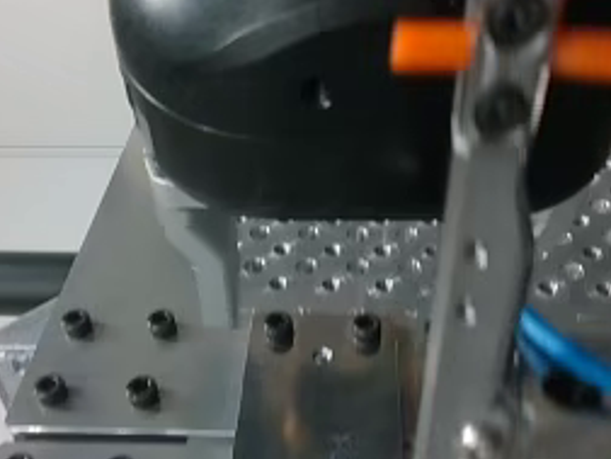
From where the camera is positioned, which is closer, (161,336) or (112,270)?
(161,336)

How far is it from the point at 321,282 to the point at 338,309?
1.5cm

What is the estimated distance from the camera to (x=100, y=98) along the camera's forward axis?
154.7cm

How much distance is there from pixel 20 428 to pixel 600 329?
195 millimetres

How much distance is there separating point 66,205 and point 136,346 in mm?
1332

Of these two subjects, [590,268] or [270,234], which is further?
[270,234]

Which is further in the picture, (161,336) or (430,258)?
(430,258)

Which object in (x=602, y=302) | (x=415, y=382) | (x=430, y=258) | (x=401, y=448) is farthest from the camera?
(x=430, y=258)

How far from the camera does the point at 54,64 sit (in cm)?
150.1

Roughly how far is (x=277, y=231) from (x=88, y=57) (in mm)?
1302

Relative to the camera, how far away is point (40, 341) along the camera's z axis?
258mm

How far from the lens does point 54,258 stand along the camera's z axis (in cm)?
33.8

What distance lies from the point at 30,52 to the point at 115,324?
1.369 m

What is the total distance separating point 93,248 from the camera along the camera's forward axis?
29.9 centimetres

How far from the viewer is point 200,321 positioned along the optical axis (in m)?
0.264

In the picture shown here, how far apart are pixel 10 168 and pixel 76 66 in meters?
0.295

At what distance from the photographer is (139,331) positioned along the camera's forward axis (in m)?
0.261

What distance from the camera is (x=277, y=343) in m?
0.248

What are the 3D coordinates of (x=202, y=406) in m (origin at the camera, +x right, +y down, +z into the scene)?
(-0.033, 0.057, 0.234)

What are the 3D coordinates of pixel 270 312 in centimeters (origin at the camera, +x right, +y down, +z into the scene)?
(-1.2, 2.8, 25.2)

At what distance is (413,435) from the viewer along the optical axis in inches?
8.80

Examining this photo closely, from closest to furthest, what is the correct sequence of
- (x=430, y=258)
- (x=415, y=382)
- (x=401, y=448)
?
(x=401, y=448) → (x=415, y=382) → (x=430, y=258)

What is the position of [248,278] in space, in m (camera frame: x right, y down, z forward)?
(-0.022, 0.019, 0.281)
